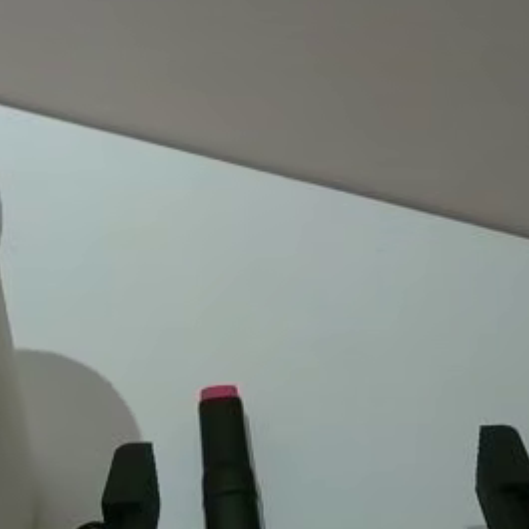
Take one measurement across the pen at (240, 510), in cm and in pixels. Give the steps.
Physical span ≈ 1.6 cm
Endpoints: (204, 514), (260, 508)
Span in the image = √((260 − 204)² + (514 − 508)²) = 56 px
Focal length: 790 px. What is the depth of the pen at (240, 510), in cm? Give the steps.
Depth = focal length × physical span / span in the image = 790 × 1.6 / 56 = 22.6 cm
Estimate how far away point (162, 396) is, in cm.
26.8
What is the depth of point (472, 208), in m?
0.321
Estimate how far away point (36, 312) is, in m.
0.295
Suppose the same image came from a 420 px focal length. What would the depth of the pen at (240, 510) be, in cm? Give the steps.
Depth = focal length × physical span / span in the image = 420 × 1.6 / 56 = 12.0 cm
